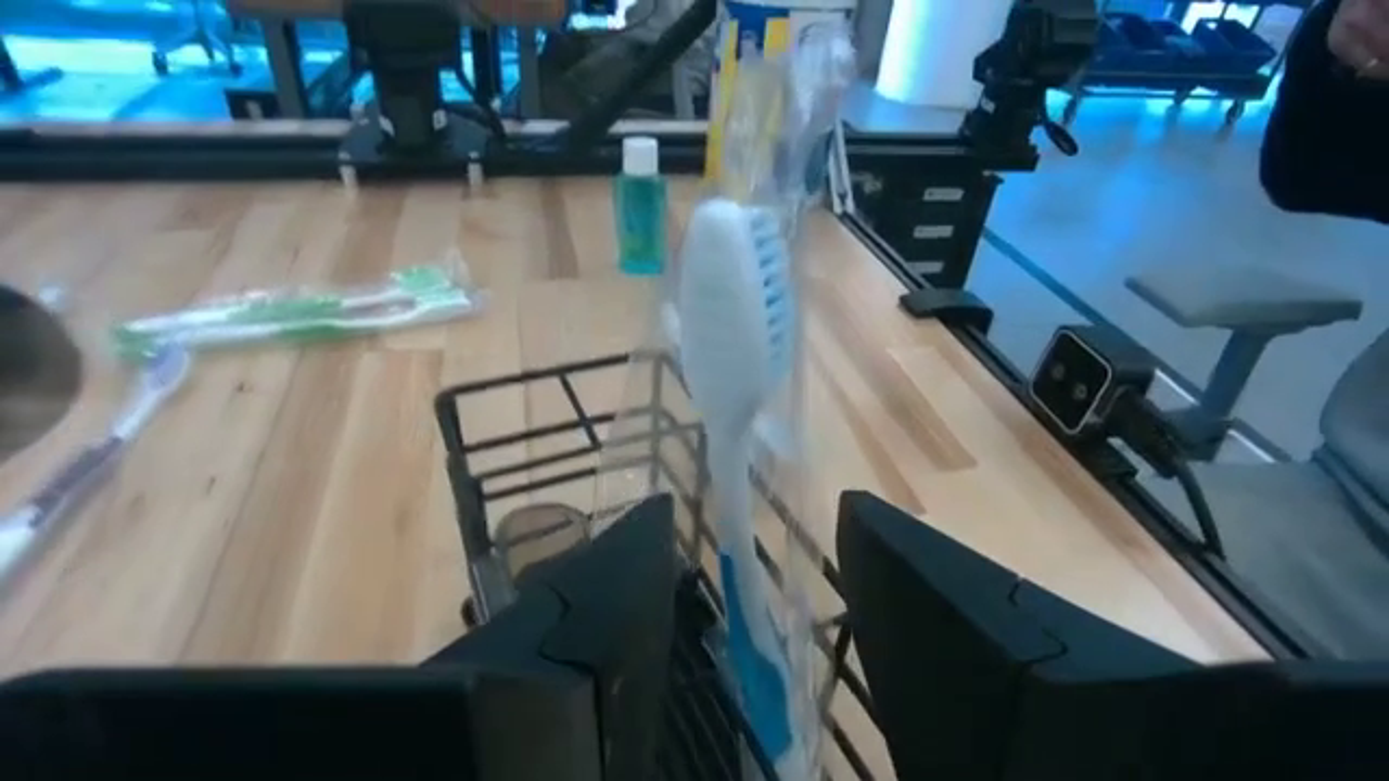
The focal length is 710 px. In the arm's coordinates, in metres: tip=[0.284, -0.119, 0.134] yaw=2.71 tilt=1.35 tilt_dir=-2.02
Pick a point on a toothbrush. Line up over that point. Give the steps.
Toothbrush: pixel (83, 469)
Going straight down, the gripper lands: below the picture
Error right in the picture ≈ -0.274 m
Error up in the picture ≈ 0.157 m
Picture right, in the arm's axes = (cos(yaw), sin(yaw)) = (cos(2.71), sin(2.71)) = (-0.908, 0.418)
Picture up, in the arm's axes = (-sin(yaw), cos(yaw)) = (-0.418, -0.908)
Move = error right · picture right + error up · picture up = -0.274 · (-0.908, 0.418) + 0.157 · (-0.418, -0.908) = (0.183, -0.257) m
Target = tip + move = (0.284, -0.119) + (0.183, -0.257) = (0.467, -0.376) m
Distance to move = √(0.183² + (-0.257)²) = 0.315 m
Lined up to begin with (within 0.02 m)? 0.315 ≥ 0.02, so no
